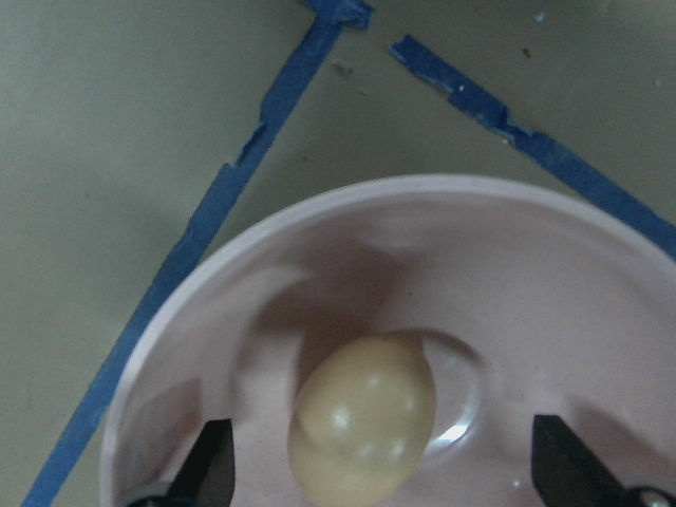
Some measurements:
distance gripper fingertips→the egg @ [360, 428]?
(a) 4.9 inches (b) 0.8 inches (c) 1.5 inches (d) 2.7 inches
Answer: b
